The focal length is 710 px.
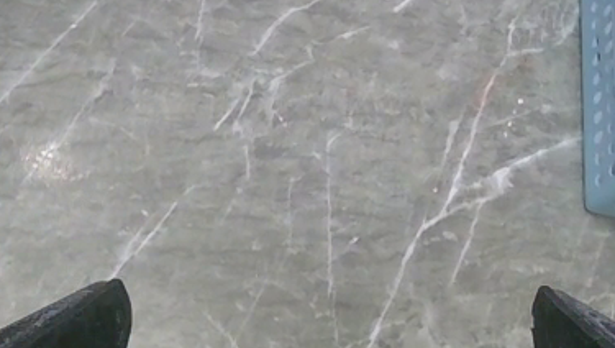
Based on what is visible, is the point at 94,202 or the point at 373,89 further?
the point at 373,89

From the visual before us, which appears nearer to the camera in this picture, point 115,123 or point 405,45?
point 115,123

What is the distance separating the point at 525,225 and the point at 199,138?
20.4 centimetres

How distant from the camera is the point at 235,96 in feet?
1.38

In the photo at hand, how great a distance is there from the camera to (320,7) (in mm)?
459

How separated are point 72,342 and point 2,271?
0.26 m

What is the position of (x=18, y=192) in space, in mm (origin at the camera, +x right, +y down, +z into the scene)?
(-147, 10, 372)

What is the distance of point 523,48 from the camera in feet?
1.59

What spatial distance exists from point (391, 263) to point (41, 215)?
188 mm

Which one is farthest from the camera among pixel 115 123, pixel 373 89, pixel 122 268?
pixel 373 89

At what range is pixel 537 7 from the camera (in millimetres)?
502

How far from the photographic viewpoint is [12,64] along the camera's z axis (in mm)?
399

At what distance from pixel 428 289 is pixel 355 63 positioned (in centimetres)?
14.9

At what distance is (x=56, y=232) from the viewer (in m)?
0.37

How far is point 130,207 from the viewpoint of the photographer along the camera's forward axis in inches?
15.04

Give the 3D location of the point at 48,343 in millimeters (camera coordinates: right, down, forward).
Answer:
(-40, 27, 113)

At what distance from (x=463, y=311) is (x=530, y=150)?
121 mm

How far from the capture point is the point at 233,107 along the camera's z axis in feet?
1.37

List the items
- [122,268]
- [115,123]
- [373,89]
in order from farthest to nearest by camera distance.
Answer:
[373,89], [115,123], [122,268]

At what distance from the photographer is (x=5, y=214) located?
1.203 feet

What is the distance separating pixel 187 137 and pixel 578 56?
28.0cm

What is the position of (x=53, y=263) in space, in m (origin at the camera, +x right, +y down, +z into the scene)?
(-0.127, 0.045, 0.362)
